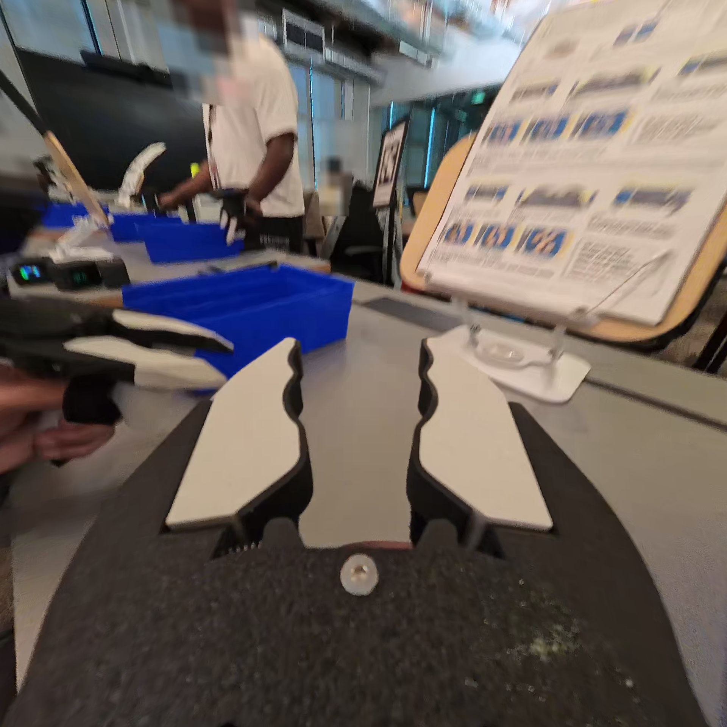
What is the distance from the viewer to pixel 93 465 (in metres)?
0.286

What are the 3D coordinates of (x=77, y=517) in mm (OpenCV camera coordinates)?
(-226, 122, 241)

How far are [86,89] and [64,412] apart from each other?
4.011 m

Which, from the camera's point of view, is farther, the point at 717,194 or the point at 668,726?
the point at 717,194

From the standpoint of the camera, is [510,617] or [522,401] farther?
[522,401]

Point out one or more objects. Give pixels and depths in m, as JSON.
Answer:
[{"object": "person", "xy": [255, 138], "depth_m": 1.125}]

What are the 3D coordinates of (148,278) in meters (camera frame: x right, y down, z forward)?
(-0.555, -0.220, 0.789)

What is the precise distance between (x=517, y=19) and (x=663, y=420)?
545.5 cm

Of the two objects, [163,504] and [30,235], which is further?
[30,235]

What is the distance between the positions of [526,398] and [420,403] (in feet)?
1.177

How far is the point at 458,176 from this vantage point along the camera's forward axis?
1.472ft

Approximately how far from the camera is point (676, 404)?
0.403 metres

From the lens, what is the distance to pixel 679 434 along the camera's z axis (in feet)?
1.150

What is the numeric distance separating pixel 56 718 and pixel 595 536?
0.086 metres

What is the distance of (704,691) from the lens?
0.538 ft

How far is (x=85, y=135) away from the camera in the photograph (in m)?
2.690

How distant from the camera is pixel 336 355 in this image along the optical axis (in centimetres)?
49.9

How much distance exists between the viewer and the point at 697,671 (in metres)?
0.171
